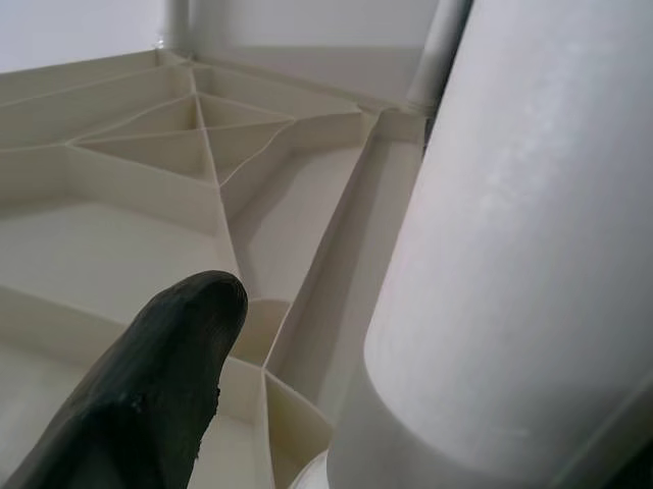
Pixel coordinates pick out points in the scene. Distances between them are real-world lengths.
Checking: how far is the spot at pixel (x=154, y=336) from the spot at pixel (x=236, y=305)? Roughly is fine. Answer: Approximately 3 cm.
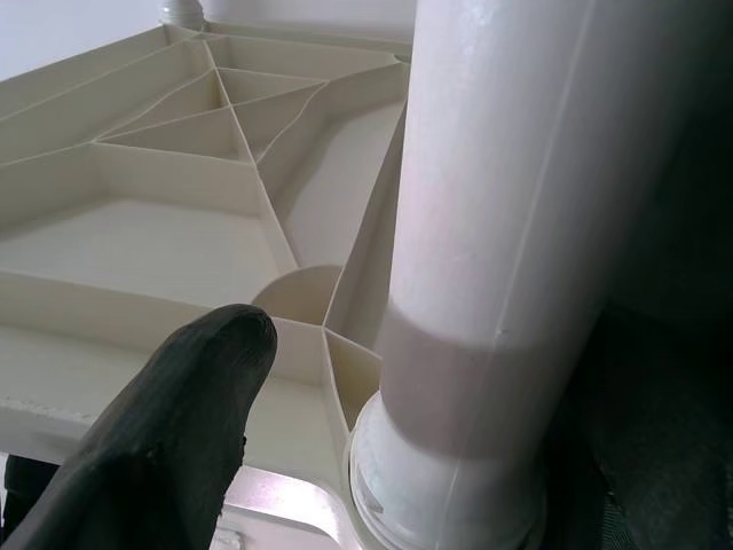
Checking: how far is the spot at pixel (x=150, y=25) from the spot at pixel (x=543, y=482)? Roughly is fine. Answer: Approximately 56 cm.
